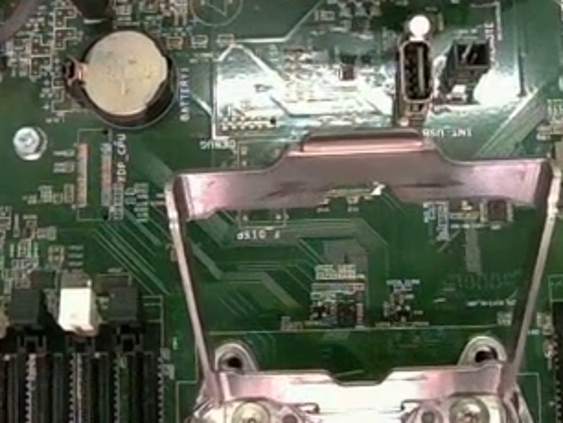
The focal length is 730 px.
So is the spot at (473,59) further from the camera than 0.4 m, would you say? No.
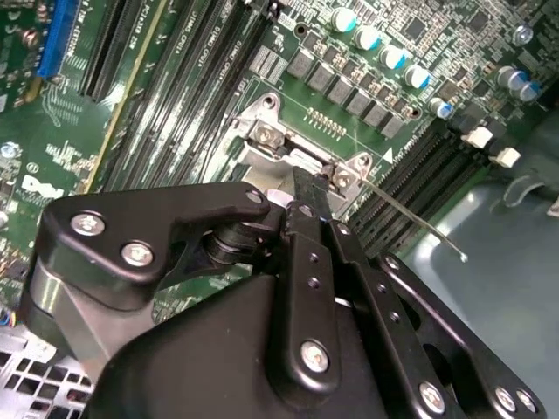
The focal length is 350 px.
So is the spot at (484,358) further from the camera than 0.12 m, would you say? No.
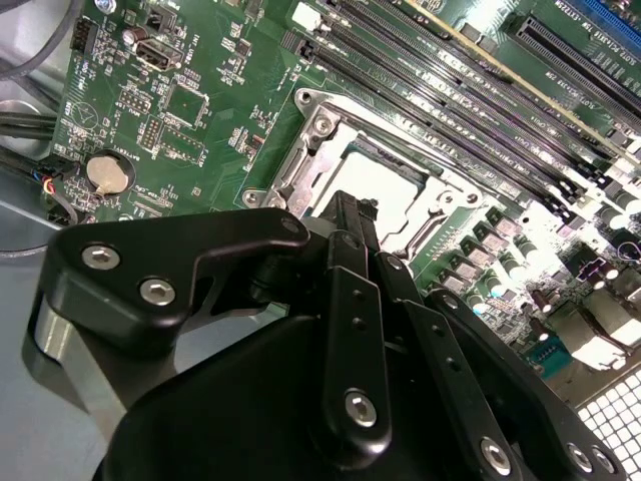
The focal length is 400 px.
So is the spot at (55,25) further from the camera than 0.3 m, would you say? No.
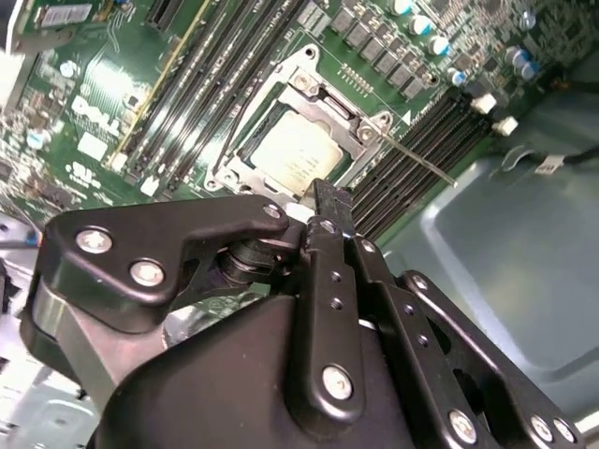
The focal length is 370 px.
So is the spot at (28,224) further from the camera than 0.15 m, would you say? Yes.
